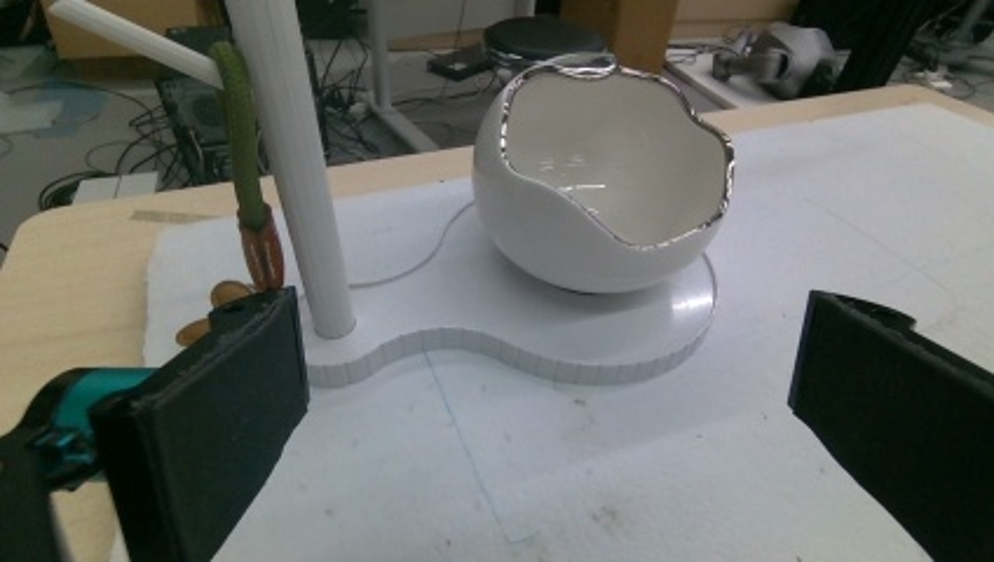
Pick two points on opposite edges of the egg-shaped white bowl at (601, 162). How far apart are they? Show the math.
True size: about 13.5 cm
Edges: (472, 177), (730, 177)
Size in pixels = 730 - 472 = 258 px
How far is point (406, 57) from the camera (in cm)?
228.8
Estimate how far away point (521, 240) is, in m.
0.247
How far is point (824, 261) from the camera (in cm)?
34.9
